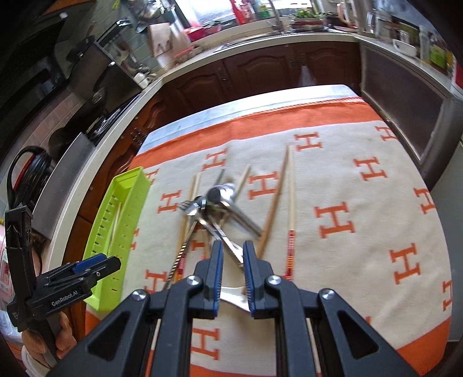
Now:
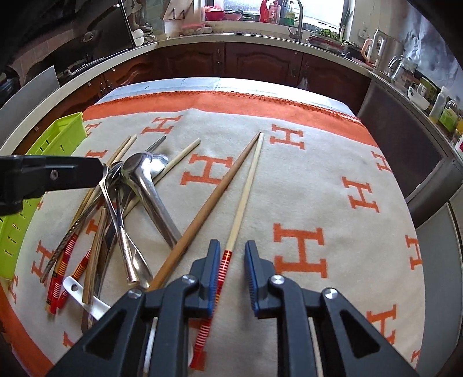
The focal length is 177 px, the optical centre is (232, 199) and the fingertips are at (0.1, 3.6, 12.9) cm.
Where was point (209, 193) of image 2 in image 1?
[270, 200]
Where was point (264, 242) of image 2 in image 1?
[311, 219]
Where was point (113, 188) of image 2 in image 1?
[204, 215]
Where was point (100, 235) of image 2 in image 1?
[209, 246]
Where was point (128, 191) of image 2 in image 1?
[216, 214]
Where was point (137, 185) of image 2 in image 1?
[224, 208]
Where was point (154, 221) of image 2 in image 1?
[244, 226]
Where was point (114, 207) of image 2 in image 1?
[212, 226]
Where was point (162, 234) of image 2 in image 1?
[252, 232]
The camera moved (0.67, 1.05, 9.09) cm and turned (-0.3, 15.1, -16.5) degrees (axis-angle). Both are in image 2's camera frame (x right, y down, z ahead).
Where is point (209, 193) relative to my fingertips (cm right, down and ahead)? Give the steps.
Match in image 1: (270, 200)
Lens distortion: small
With the camera's turn undone = (270, 200) rotated by (0.3, -15.1, 16.5) degrees = (222, 203)
Shift in x = 222 - 209 = 13 px
Pixels from centre = 222 - 232 = -10 px
Depth = (focal length * move right - pixels from centre * move ahead) / shift = (177 * 0.67 - (-10) * 9.09) / 13 = (118.59 - (-90.9)) / 13 = 209.49 / 13 = 16.1 cm
Right of the camera = (x - centre x) * depth / focal length = (209 - 232) * 16.1 / 177 = -2.1 cm
Down from the camera = (y - centre y) * depth / focal length = (193 - 199) * 16.1 / 177 = -0.5 cm
Offset = (right, down, depth) - fingertips = (-2.1, -0.5, 16.1) - (0.1, 3.6, 12.9) = (-2.2, -4.1, 3.2) cm
Would the fingertips close on that exact spot? no
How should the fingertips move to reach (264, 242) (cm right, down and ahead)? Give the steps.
Match in image 1: (311, 219)
Lens distortion: too large to triangulate
Depth ~ 13.3 cm
Right of the camera = (x - centre x) * depth / focal length = (264 - 232) * 13.3 / 177 = 2.4 cm
Down from the camera = (y - centre y) * depth / focal length = (242 - 199) * 13.3 / 177 = 3.2 cm
Offset = (right, down, depth) - fingertips = (2.4, 3.2, 13.3) - (0.1, 3.6, 12.9) = (2.3, -0.4, 0.4) cm
Would the fingertips close on that exact spot? maybe
